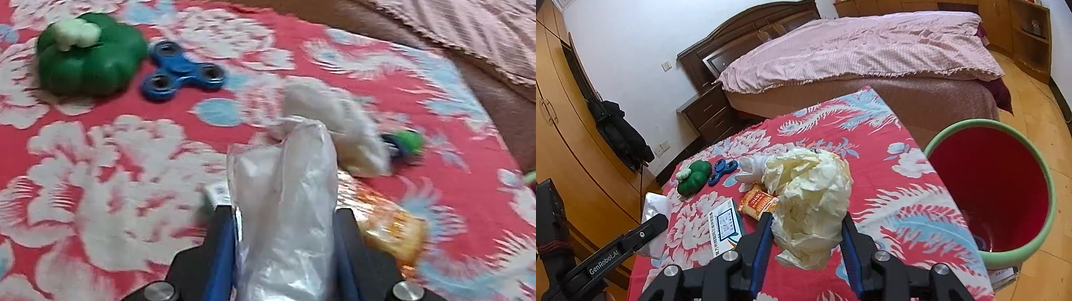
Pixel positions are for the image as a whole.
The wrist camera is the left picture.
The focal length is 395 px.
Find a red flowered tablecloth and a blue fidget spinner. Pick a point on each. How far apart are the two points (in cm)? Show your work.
Red flowered tablecloth: at (51, 206), depth ≈ 19.6 cm
Blue fidget spinner: at (183, 76), depth ≈ 30.6 cm
Offset in the image plane ≈ 10.1 cm
Depth offset = 30.6 - 19.6 = 11.0 cm
Total distance = sqrt(offset in the image plane^2 + depth offset^2) = sqrt(10.1^2 + 11.0^2) = 14.9 cm
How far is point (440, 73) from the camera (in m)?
0.464
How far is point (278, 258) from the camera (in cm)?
10.1
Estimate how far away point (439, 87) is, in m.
0.436
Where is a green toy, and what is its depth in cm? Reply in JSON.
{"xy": [83, 62], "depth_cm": 25.7}
